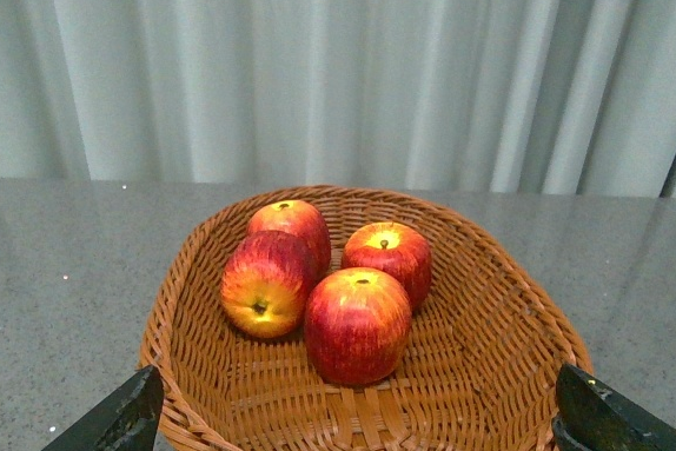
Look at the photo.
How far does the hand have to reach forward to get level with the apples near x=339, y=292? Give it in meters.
about 0.16 meters

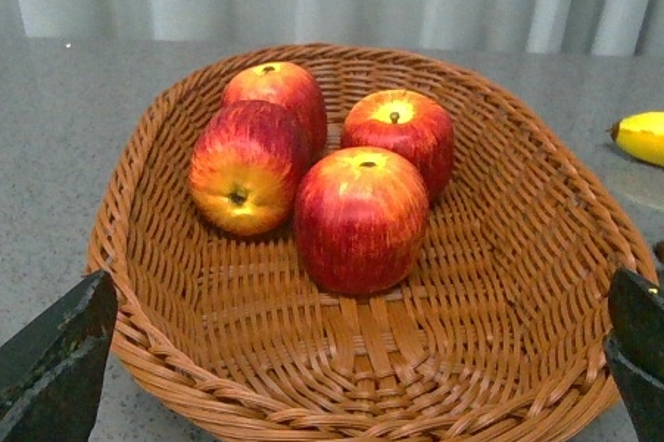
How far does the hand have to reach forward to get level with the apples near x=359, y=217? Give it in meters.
about 0.14 meters

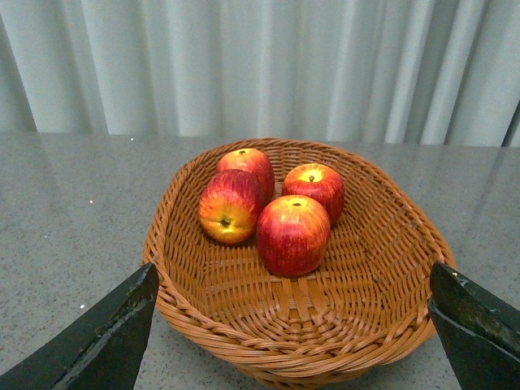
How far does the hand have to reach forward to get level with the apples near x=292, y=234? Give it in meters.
about 0.14 meters

